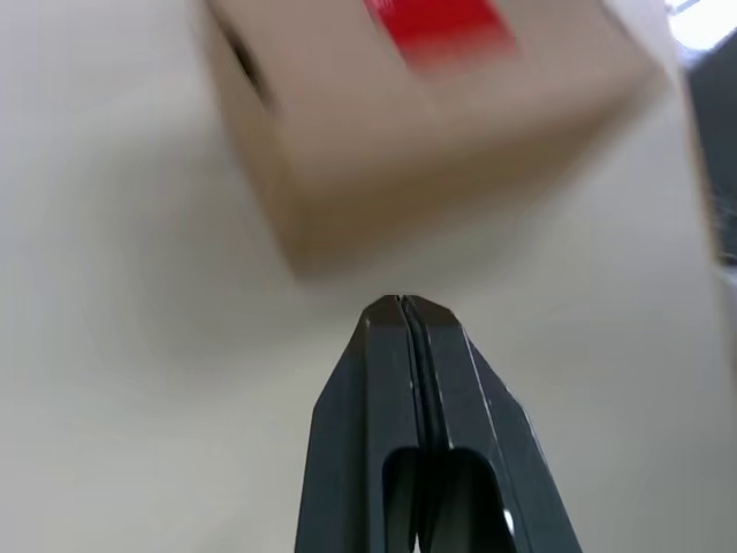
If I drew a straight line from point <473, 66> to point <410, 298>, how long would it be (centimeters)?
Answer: 8.5 cm.
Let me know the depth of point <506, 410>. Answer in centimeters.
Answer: 6.2 cm.
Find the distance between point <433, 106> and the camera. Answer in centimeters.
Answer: 12.4 cm.
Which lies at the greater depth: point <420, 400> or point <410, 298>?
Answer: Point <410, 298>.
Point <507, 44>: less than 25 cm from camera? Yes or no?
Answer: Yes.
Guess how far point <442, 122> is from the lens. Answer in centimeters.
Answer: 12.3 cm.
